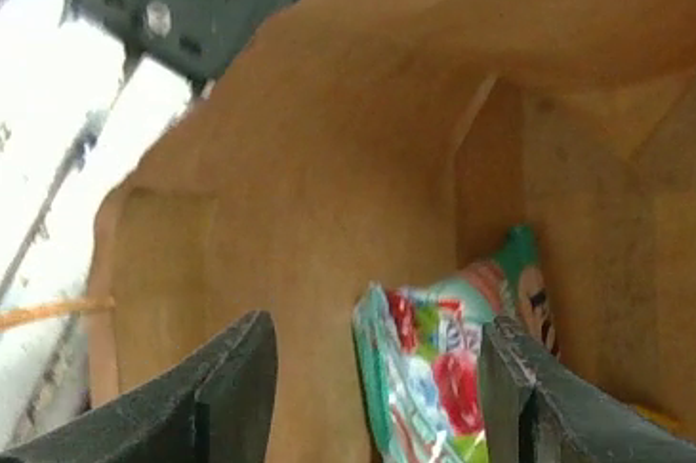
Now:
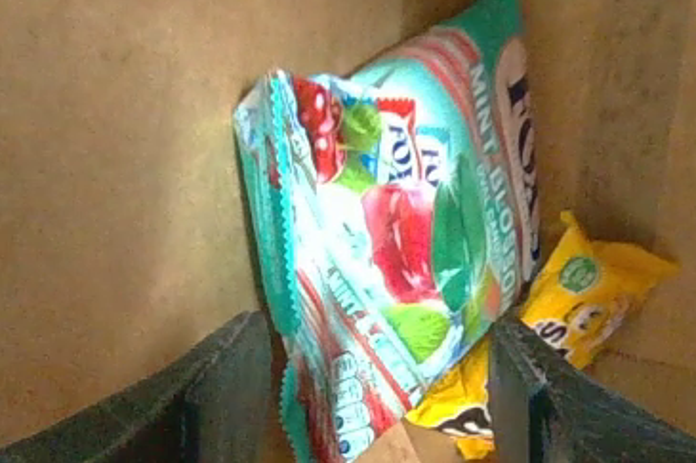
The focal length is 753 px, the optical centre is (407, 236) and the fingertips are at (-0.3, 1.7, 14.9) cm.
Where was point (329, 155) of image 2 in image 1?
[410, 338]
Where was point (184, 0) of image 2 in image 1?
[325, 249]
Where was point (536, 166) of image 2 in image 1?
[560, 352]
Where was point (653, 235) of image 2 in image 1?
[657, 399]
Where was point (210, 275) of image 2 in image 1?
[337, 410]
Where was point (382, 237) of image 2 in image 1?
[445, 388]
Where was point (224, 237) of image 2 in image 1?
[345, 387]
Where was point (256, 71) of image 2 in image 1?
[363, 286]
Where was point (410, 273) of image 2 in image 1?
[466, 414]
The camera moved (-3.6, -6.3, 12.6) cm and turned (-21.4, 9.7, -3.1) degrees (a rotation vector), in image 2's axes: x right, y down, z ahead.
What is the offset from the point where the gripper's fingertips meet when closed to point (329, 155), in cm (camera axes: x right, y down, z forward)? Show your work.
Match in image 1: (410, 338)
Lens distortion: small
With the camera's turn undone = (410, 338) rotated by (21.4, -9.7, 3.1) degrees = (281, 48)
Disparity in y = 48 - 155 = -107 px
Pixels from centre = 48 - 236 = -188 px
Depth = (focal length * move down - pixels from centre * move ahead) / disparity = (753 * (-6.3) - (-188) * 12.6) / (-107) = (-4743.9 - (-2368.8)) / (-107) = -2375.1 / (-107) = 22.2 cm
Right of the camera = (x - centre x) * depth / focal length = (329 - 407) * 22.2 / 753 = -2.3 cm
Down from the camera = (y - centre y) * depth / focal length = (155 - 236) * 22.2 / 753 = -2.4 cm
Offset = (right, down, depth) - fingertips = (-2.3, -2.4, 22.2) - (-0.3, 1.7, 14.9) = (-2.0, -4.1, 7.3) cm
Between the fingers? no
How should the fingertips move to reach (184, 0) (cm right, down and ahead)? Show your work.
Match in image 1: (325, 249)
Lens distortion: small
With the camera's turn undone = (325, 249) rotated by (21.4, -9.7, 3.1) degrees = (188, -59)
Disparity in y = -59 - 0 = -59 px
Pixels from centre = -59 - 236 = -295 px
Depth = (focal length * move down - pixels from centre * move ahead) / disparity = (753 * (-6.3) - (-295) * 12.6) / (-59) = (-4743.9 - (-3717)) / (-59) = -1026.9 / (-59) = 17.4 cm
Right of the camera = (x - centre x) * depth / focal length = (184 - 407) * 17.4 / 753 = -5.2 cm
Down from the camera = (y - centre y) * depth / focal length = (0 - 236) * 17.4 / 753 = -5.5 cm
Offset = (right, down, depth) - fingertips = (-5.2, -5.5, 17.4) - (-0.3, 1.7, 14.9) = (-4.9, -7.2, 2.5) cm
Between the fingers? no
